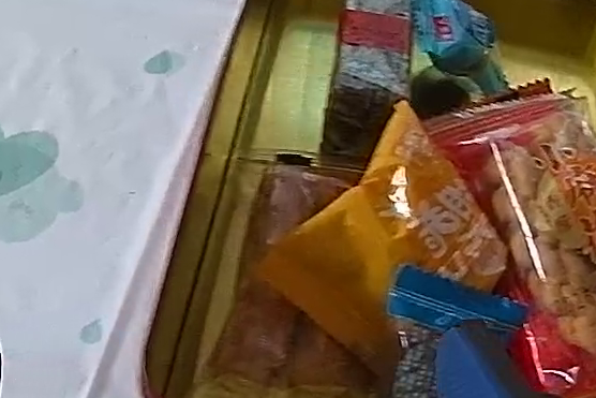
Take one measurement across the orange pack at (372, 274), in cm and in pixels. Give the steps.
True size: about 5.8 cm
Edge pixels: (322, 330), (461, 177)
Size in pixels = sqrt((461 - 322)^2 + (330 - 177)^2) = 207 px
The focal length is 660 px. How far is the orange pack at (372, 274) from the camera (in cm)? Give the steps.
Distance from the camera = focal length * true size / size in pixels = 660 * 5.8 / 207 = 18.5 cm
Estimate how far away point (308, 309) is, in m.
0.178
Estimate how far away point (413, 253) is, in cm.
17.2
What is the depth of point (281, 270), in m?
0.178
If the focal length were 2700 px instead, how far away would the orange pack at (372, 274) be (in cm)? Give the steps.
Distance from the camera = focal length * true size / size in pixels = 2700 * 5.8 / 207 = 75.7 cm
